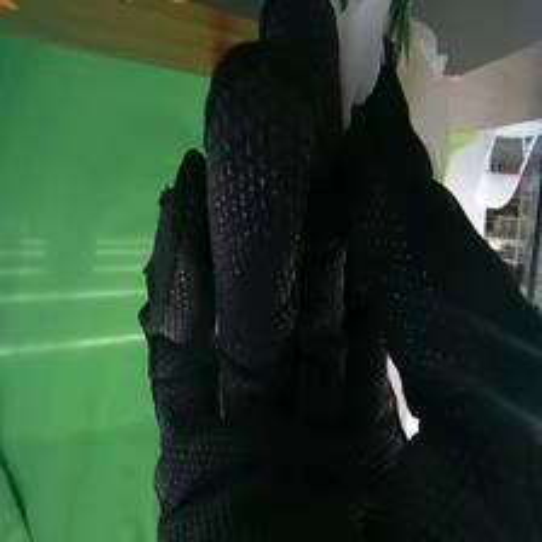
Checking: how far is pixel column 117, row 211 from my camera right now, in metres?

approximately 1.05m

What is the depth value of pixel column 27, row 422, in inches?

approximately 40in

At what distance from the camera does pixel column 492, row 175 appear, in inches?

approximately 93in

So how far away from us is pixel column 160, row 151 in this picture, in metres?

approximately 1.09m

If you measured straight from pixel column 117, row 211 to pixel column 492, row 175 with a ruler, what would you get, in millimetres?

approximately 2852mm

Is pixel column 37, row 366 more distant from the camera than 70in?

no

